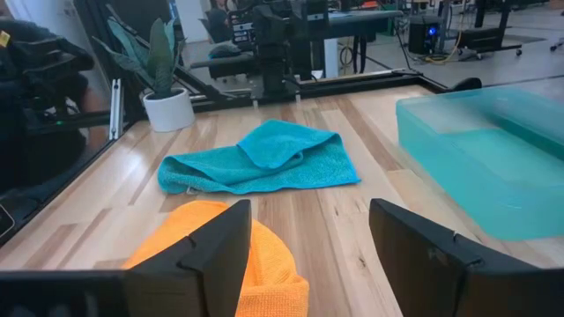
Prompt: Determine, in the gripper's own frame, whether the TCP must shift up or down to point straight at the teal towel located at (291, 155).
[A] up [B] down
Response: B

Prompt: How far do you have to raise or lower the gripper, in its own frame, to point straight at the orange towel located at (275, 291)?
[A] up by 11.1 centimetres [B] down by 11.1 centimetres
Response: B

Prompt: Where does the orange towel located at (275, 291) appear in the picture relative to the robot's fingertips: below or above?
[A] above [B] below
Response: B

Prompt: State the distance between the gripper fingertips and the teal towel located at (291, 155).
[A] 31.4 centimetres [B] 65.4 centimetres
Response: A

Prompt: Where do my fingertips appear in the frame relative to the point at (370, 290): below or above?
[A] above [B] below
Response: A

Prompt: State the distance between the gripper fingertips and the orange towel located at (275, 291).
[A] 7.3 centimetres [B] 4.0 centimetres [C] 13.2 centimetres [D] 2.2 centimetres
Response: C

